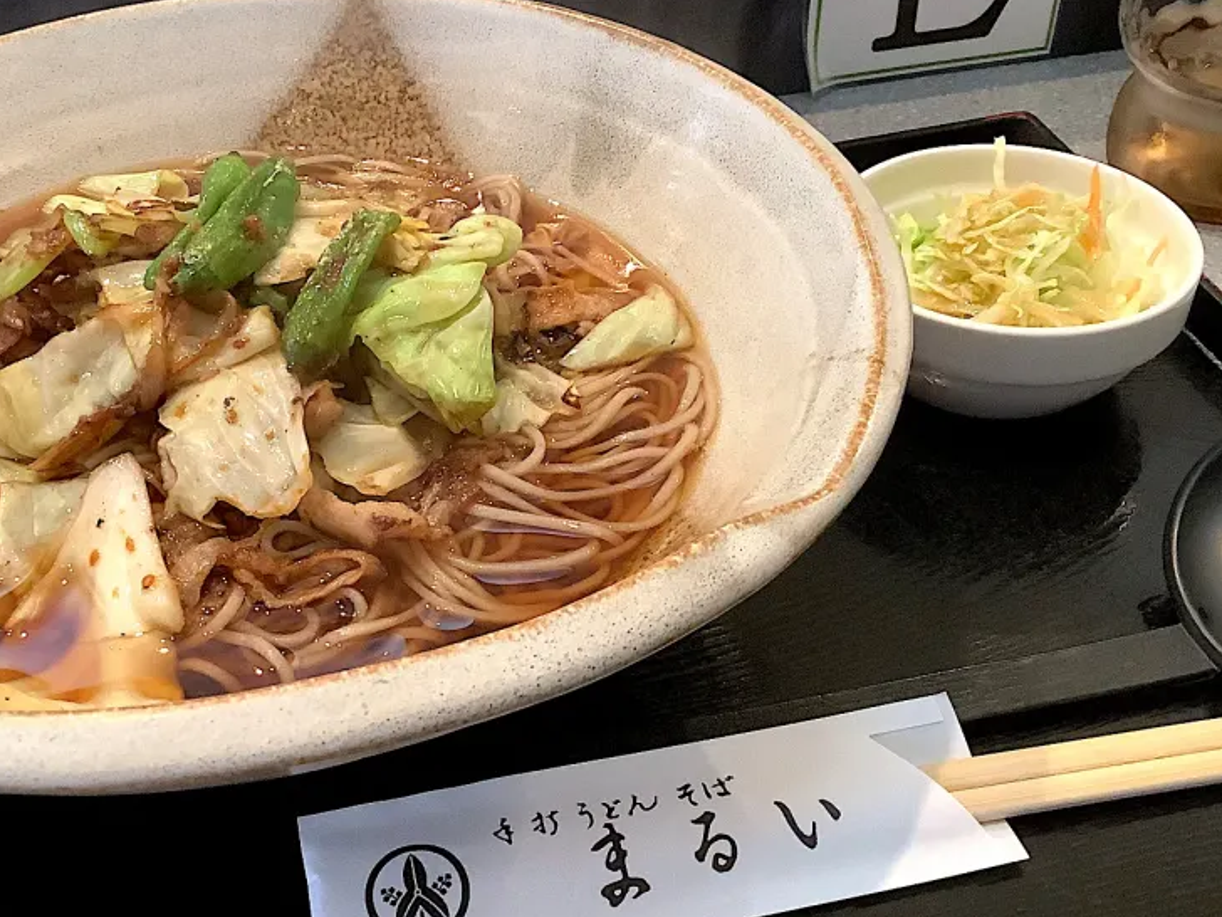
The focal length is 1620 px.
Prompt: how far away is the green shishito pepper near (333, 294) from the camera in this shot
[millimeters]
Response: 340 millimeters

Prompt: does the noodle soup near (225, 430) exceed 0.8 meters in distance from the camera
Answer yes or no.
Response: no

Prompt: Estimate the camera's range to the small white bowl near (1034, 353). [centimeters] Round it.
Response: 35 centimeters

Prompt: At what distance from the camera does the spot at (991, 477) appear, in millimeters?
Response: 367 millimeters

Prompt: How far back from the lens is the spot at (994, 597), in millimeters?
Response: 341 millimeters

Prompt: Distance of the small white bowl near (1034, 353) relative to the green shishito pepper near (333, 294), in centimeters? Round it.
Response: 15 centimeters

